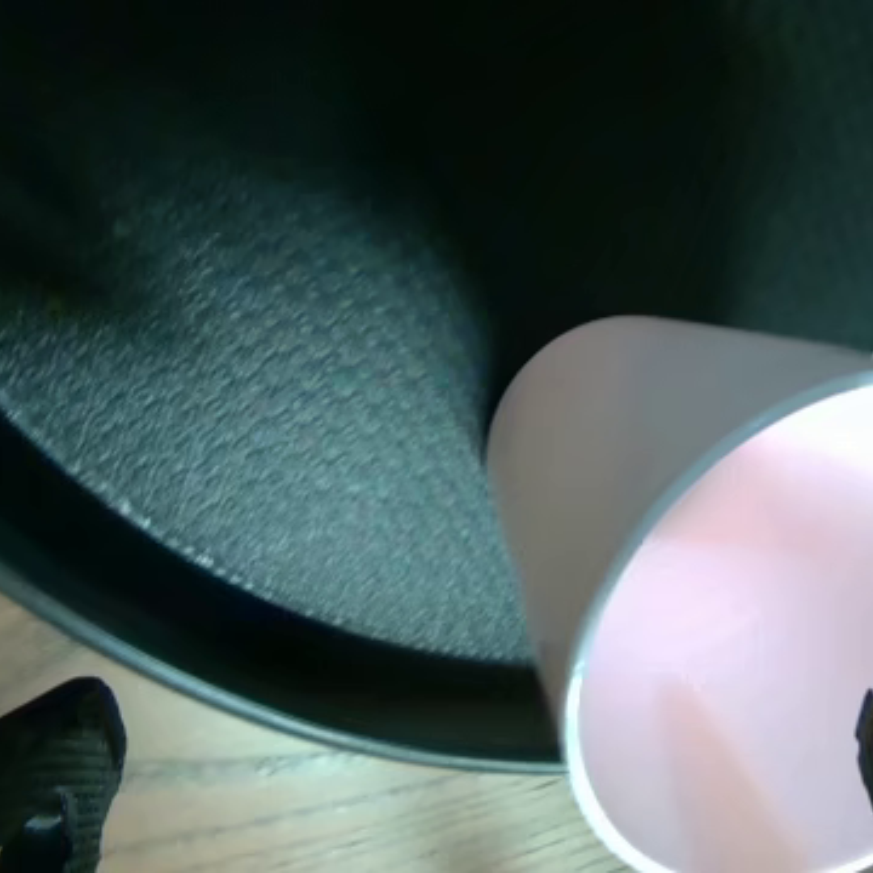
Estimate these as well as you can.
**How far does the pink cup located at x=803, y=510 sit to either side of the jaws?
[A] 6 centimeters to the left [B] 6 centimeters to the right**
[B] 6 centimeters to the right

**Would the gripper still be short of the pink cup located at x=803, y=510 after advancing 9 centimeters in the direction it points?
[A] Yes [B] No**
[B] No

